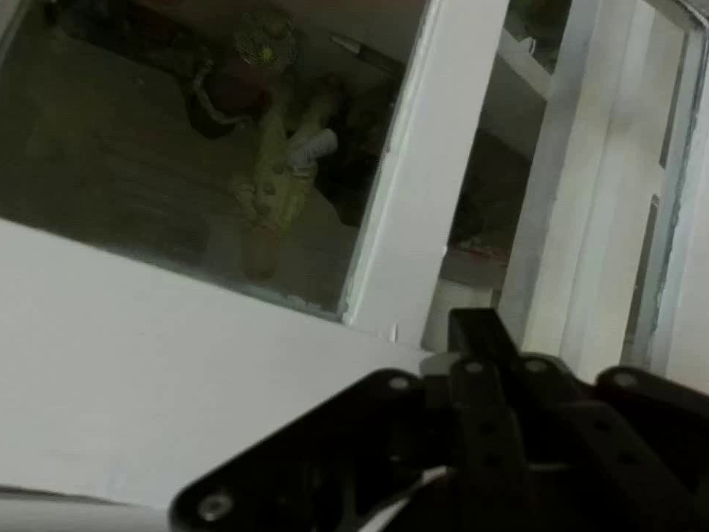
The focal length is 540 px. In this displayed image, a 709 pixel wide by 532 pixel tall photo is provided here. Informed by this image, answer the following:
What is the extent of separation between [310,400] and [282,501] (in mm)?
82

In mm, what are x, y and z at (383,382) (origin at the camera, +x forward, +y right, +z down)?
(118, 6, 25)

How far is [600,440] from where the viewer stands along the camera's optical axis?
0.091 m

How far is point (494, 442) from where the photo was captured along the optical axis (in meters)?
0.091

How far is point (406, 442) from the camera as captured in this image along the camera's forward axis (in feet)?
0.396

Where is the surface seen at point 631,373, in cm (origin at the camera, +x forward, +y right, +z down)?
(11.8, 6.2, 2.4)

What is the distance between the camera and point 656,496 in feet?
0.246

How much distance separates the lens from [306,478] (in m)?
0.092

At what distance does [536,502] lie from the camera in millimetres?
75

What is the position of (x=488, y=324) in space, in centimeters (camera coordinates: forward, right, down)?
(15.1, 3.8, 1.7)

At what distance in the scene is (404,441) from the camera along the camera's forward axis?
0.394 ft

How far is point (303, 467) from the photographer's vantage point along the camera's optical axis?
93mm

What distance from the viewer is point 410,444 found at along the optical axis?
0.398 ft
